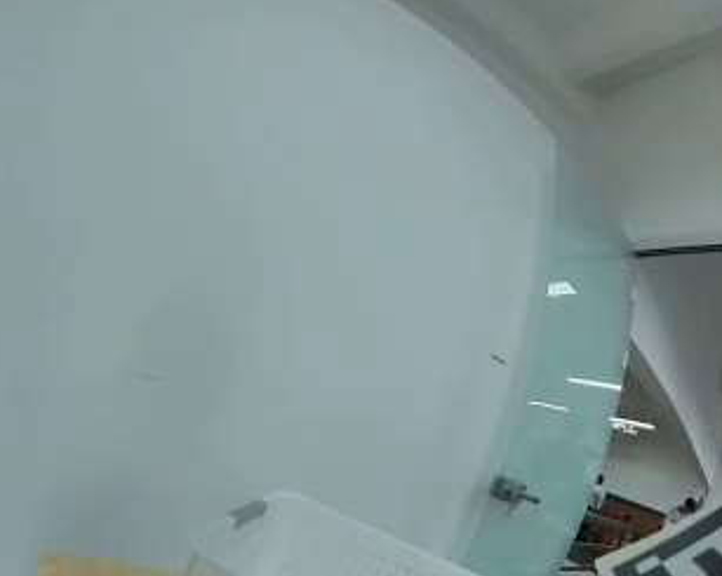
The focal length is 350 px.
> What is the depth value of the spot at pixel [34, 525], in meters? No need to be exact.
0.43 meters.
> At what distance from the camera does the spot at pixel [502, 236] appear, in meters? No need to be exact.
1.34 meters.
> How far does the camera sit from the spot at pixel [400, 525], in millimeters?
989 millimeters.
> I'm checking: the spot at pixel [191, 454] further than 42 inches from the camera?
No.
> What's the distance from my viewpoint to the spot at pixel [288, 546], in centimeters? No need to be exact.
37 centimeters.
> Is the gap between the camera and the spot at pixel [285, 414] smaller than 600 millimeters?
No.
